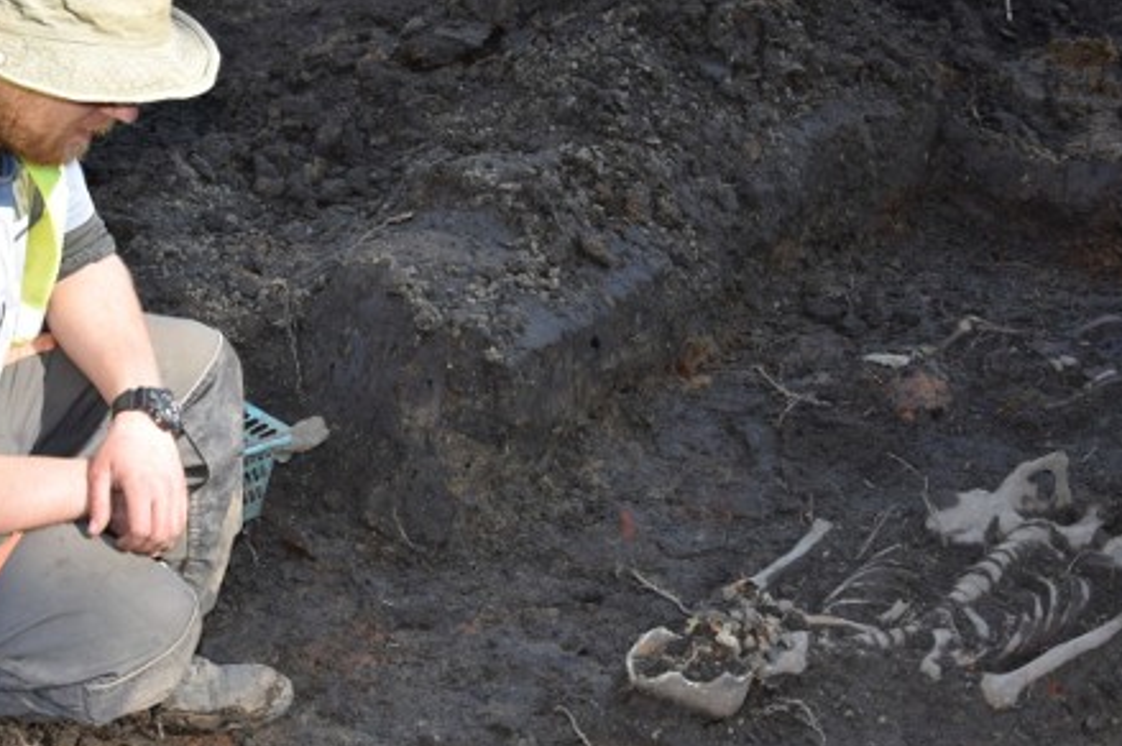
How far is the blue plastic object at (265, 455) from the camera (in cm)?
416.8
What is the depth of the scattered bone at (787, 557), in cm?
407.0
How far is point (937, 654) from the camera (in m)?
3.658
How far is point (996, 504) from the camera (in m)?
4.109
